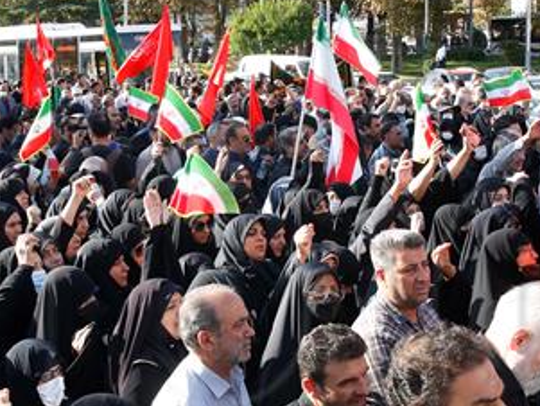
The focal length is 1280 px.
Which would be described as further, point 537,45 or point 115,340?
point 537,45

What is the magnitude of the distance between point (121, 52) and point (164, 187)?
7.92 metres

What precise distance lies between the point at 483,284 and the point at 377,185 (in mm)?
2306

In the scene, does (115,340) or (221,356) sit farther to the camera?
(115,340)

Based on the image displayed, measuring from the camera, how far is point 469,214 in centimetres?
843

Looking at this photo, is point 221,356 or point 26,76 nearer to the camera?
point 221,356

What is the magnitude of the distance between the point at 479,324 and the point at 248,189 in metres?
3.79

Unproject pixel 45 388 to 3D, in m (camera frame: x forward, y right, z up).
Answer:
(4.90, -0.87, -0.72)

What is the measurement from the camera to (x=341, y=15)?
519 inches

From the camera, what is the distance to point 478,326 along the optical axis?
6.90 m

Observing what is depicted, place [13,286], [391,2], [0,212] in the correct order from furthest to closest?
[391,2] > [0,212] > [13,286]

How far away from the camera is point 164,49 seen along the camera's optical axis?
13402 mm

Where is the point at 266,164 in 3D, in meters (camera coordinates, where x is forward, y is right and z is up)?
(12.81, -0.04, 0.38)

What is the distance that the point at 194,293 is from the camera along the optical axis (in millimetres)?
4591

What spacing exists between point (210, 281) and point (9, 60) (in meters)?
34.3

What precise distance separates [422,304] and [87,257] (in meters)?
2.48

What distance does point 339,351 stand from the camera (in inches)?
157

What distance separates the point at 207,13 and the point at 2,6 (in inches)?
331

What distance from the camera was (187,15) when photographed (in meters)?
53.2

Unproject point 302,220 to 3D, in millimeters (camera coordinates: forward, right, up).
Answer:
(8705, 217, -116)

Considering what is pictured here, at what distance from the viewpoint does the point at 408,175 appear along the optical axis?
25.0 ft

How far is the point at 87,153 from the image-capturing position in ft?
39.3

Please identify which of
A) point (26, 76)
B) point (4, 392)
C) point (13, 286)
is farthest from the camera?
point (26, 76)
